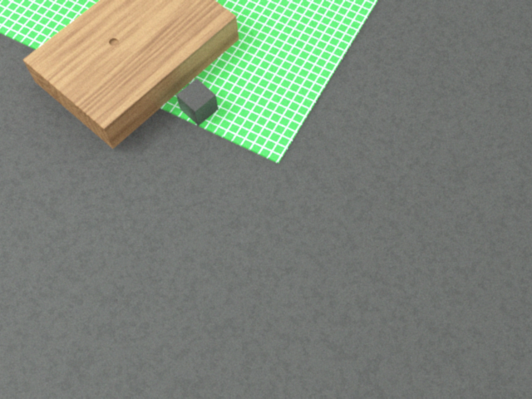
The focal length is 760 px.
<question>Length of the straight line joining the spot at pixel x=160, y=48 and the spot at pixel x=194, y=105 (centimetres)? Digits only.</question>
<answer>7</answer>
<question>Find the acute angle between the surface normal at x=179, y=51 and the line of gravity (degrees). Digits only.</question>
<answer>0</answer>
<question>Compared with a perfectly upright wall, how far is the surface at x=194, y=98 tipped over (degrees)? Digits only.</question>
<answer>90</answer>
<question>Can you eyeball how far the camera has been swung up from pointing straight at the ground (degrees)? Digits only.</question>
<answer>25</answer>
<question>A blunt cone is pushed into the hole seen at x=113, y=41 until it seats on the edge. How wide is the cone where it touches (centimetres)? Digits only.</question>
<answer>1</answer>
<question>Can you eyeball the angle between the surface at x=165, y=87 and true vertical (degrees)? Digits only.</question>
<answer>0</answer>
